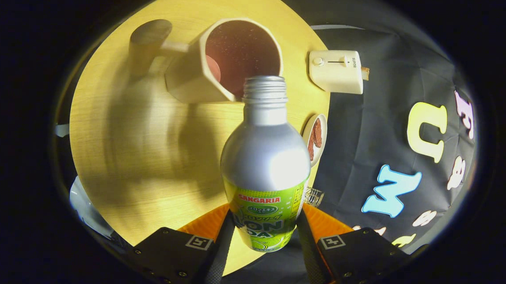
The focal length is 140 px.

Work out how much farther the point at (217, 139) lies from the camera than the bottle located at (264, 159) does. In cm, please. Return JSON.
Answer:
{"value_cm": 14.7}
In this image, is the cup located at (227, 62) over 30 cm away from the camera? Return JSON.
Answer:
{"value": false}
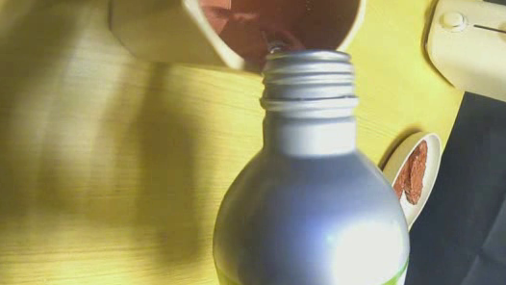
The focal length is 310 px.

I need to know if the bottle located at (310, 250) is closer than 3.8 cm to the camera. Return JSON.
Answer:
{"value": false}
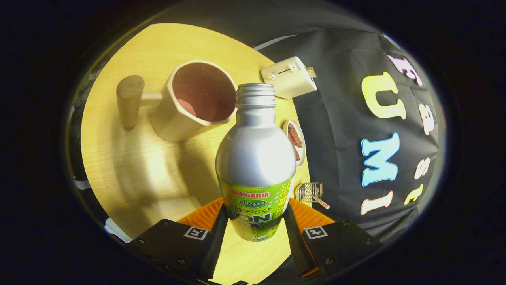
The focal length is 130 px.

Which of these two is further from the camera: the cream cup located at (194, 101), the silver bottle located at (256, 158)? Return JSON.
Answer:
{"value": "cream cup"}
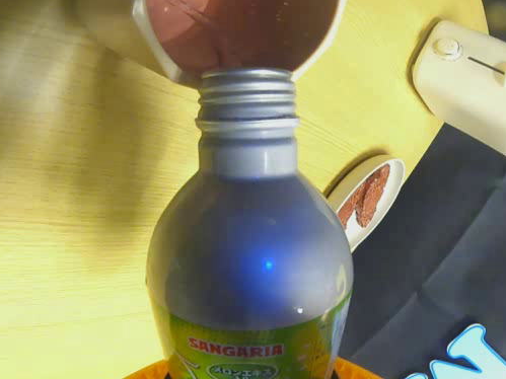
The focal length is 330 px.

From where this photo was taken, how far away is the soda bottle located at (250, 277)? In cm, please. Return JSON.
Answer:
{"value_cm": 7.6}
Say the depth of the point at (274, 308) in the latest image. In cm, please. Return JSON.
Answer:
{"value_cm": 7.7}
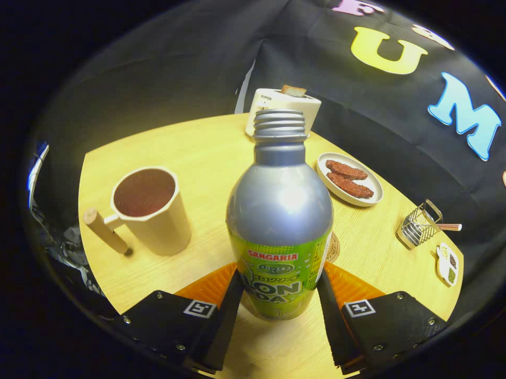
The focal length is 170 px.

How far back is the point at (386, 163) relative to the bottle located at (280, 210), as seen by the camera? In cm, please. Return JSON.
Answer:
{"value_cm": 42.0}
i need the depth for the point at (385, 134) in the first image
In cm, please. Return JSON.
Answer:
{"value_cm": 47.4}
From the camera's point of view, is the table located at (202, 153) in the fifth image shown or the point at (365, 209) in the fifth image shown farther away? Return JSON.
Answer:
{"value": "table located at (202, 153) in the fifth image shown"}
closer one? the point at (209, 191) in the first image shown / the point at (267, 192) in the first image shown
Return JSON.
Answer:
{"value": "point at (267, 192) in the first image shown"}
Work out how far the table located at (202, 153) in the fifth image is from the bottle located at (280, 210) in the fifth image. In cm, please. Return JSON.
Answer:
{"value_cm": 40.5}
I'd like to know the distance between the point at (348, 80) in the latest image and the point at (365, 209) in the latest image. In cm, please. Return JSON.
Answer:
{"value_cm": 59.8}
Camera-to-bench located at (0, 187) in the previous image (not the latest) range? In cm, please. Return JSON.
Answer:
{"value_cm": 17.5}
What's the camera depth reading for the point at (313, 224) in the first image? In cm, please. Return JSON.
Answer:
{"value_cm": 8.9}
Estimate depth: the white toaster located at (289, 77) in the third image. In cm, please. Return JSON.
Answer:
{"value_cm": 35.5}
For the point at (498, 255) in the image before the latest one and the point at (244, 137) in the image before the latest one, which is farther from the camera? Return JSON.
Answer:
{"value": "point at (498, 255) in the image before the latest one"}
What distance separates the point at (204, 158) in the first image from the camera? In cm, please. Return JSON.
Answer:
{"value_cm": 21.3}
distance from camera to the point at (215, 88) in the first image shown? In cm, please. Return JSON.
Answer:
{"value_cm": 10.7}
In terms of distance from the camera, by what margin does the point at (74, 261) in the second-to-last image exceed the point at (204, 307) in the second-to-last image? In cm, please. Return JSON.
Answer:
{"value_cm": 15.9}
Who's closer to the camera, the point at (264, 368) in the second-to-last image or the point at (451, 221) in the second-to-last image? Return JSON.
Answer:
{"value": "point at (264, 368) in the second-to-last image"}
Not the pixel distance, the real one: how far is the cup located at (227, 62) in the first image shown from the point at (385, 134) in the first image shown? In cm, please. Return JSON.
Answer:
{"value_cm": 73.3}
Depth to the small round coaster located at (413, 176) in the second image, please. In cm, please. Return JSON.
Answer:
{"value_cm": 44.2}
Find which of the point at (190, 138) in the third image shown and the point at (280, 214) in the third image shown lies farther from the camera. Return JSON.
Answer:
{"value": "point at (190, 138) in the third image shown"}
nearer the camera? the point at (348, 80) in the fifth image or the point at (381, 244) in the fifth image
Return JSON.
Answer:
{"value": "point at (381, 244) in the fifth image"}
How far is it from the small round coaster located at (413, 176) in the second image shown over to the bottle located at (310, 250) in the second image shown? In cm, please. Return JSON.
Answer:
{"value_cm": 43.9}
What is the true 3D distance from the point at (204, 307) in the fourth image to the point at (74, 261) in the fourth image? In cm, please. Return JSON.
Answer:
{"value_cm": 21.0}
